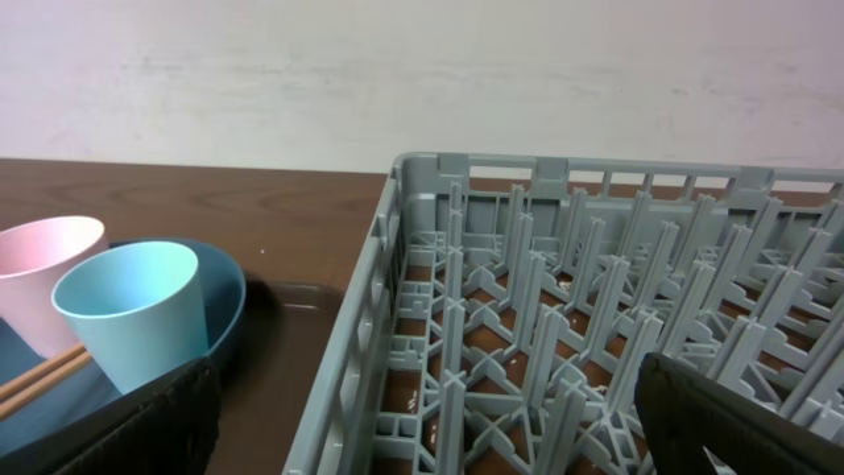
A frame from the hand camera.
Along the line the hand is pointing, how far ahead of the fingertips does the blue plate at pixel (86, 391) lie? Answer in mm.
143 mm
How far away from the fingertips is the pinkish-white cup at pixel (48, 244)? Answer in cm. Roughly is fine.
35 cm
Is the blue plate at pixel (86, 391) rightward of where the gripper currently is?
no
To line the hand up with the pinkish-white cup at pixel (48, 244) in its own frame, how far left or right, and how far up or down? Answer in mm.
left: 274 mm, down: 65 mm
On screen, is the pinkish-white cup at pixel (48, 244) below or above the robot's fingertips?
above
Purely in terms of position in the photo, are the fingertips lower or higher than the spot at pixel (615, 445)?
higher
